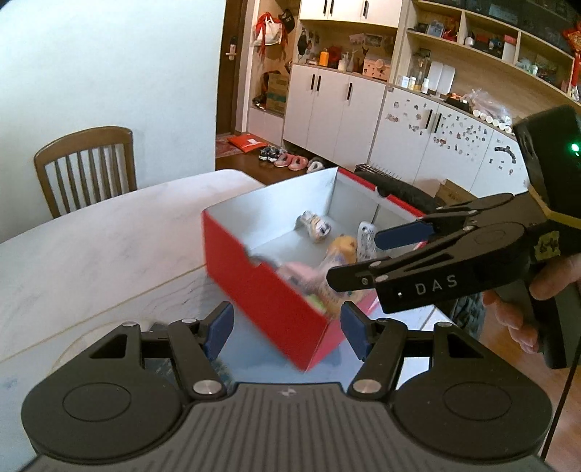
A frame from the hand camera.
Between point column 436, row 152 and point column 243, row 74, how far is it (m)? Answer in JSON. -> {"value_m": 2.19}
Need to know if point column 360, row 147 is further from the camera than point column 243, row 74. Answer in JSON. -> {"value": false}
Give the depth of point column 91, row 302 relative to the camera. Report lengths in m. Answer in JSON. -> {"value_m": 0.30}
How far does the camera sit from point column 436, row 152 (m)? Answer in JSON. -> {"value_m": 1.56}
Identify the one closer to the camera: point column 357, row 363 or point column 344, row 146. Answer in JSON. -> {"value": "point column 357, row 363"}
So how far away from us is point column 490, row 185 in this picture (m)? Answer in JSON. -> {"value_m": 1.35}
